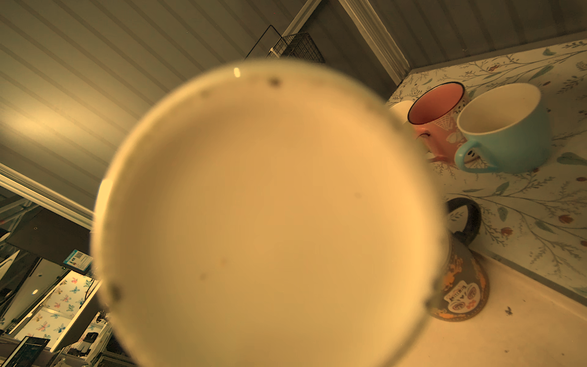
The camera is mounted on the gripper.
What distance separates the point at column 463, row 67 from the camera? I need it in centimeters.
~51.2 cm.

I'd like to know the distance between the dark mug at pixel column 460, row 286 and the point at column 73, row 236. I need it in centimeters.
~104.0 cm.

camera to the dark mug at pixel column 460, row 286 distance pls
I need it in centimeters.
~23.2 cm.

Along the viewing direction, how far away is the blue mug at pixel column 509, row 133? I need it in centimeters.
~26.0 cm.

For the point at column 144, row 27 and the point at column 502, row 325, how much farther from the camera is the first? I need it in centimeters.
~31.8 cm.

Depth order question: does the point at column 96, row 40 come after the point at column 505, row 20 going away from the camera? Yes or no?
Yes.

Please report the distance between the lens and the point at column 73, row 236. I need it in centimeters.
~70.8 cm.

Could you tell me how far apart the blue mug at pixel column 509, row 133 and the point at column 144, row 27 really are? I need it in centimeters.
~79.6 cm.

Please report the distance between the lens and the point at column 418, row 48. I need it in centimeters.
~63.8 cm.

